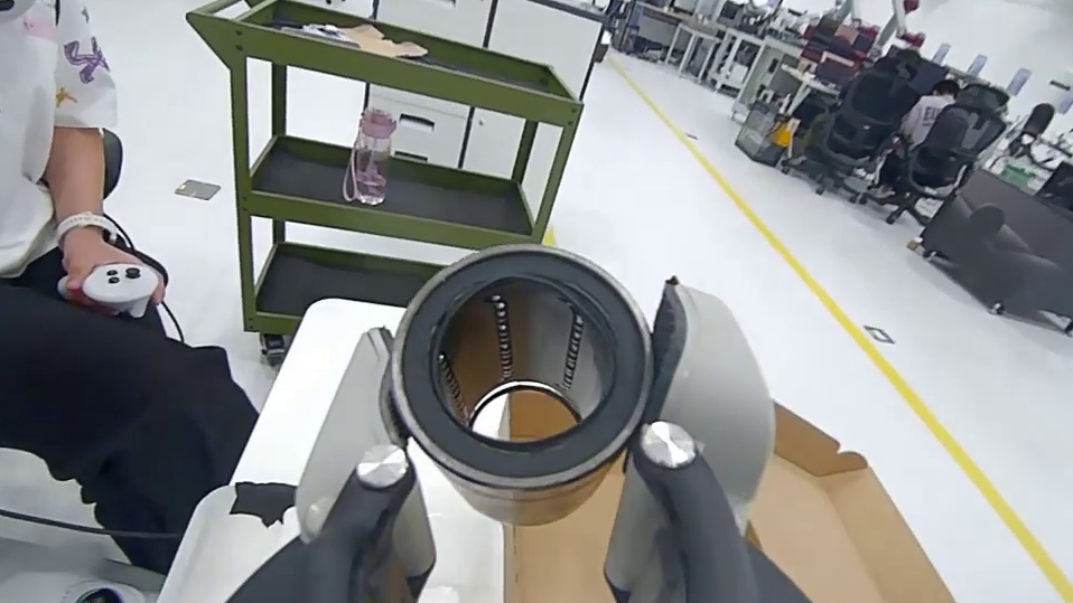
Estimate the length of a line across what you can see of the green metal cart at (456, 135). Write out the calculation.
True size ≈ 70.3 cm
Opposite edges: (234, 177), (581, 112)
Size in the image = √((581 − 234)² + (177 − 112)²) = 353 px
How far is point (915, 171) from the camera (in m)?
3.649
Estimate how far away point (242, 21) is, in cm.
89.0
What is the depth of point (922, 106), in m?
3.540
